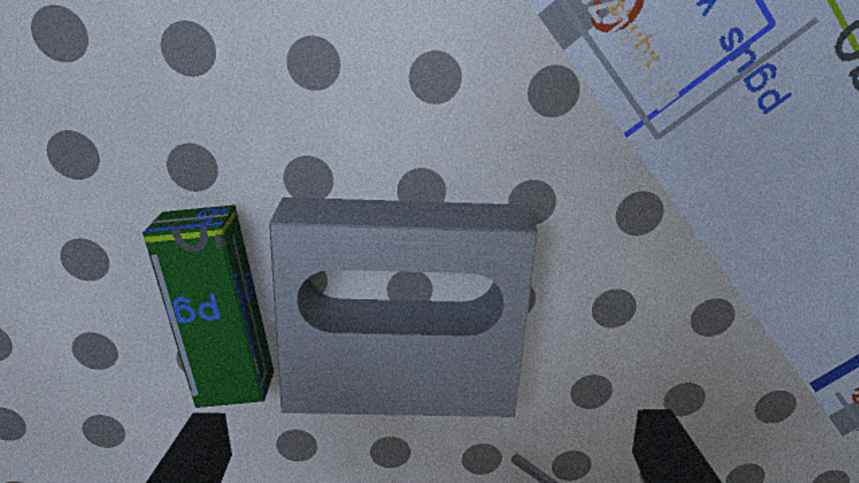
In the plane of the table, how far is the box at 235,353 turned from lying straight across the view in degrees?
85 degrees
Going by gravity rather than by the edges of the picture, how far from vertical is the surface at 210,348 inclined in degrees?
90 degrees
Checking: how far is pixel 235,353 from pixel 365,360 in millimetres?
36 millimeters
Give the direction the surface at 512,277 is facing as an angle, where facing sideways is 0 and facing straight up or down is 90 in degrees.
90 degrees
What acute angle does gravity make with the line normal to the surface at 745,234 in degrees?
0 degrees
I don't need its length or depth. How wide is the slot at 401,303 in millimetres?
19 millimeters
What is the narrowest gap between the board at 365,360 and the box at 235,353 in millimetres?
5 millimeters
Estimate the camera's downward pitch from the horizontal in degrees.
66 degrees
